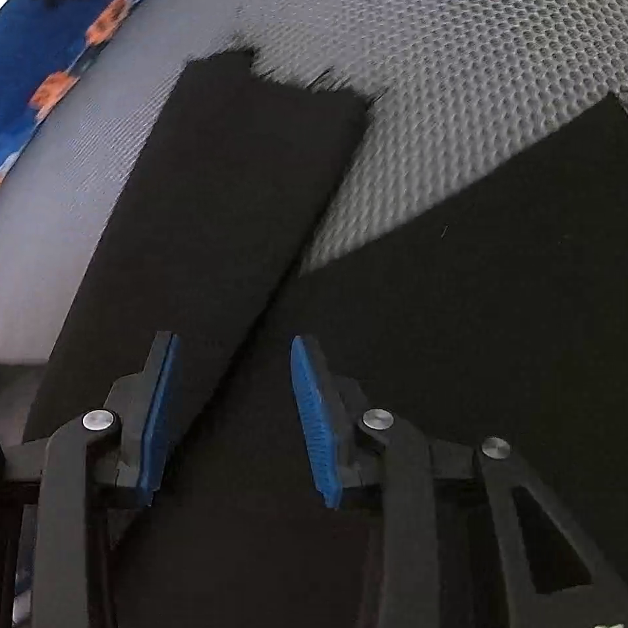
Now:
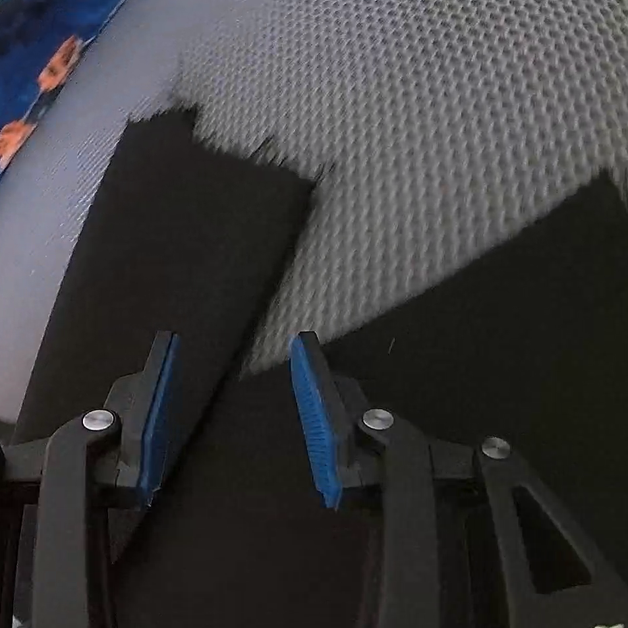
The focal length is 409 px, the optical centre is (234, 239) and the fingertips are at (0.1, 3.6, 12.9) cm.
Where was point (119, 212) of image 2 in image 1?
[170, 153]
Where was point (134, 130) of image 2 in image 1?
[193, 69]
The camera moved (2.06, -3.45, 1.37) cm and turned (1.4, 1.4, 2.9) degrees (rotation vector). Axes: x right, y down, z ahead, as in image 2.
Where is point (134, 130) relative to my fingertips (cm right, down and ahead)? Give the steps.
Same point in image 1: (193, 69)
Lens distortion: too large to triangulate
Depth: about 21.8 cm
Right of the camera: about -5.6 cm
Down from the camera: about -6.1 cm
From the fingertips = (right, down, depth) - fingertips = (-5.6, -6.1, 21.8) - (0.1, 3.6, 12.9) = (-5.7, -9.7, 8.9) cm
Between the fingers? no
